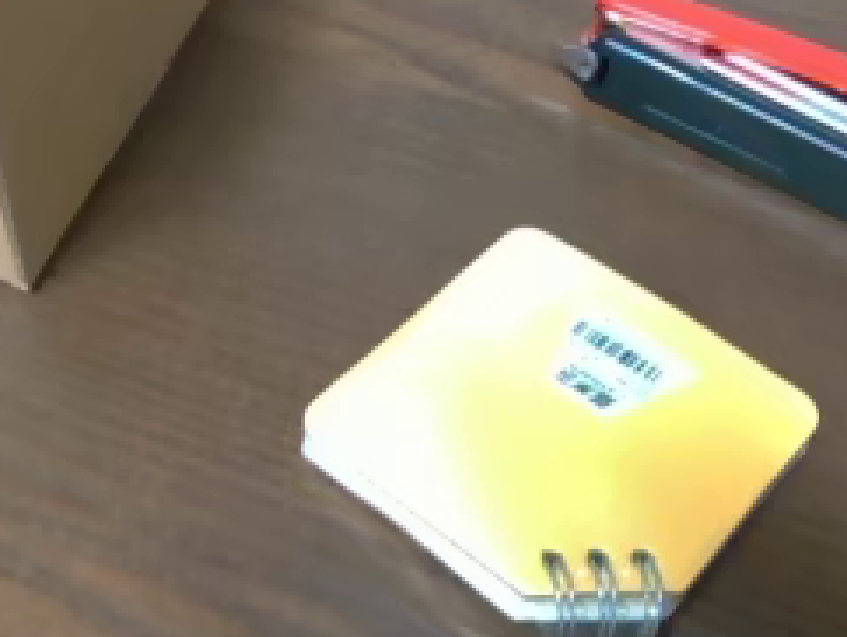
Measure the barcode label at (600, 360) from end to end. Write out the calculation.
Real size: about 2.2 cm
Endpoints: (567, 336), (652, 397)
Apparent size = sqrt((652 - 567)^2 + (397 - 336)^2) = 105 px
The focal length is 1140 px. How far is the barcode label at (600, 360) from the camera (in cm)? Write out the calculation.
Depth = focal length * real size / apparent size = 1140 * 2.2 / 105 = 23.9 cm
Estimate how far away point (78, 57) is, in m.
0.250
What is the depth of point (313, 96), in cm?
30.4
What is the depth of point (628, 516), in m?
0.217
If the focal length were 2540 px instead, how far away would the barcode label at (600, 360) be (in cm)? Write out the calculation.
Depth = focal length * real size / apparent size = 2540 * 2.2 / 105 = 53.2 cm
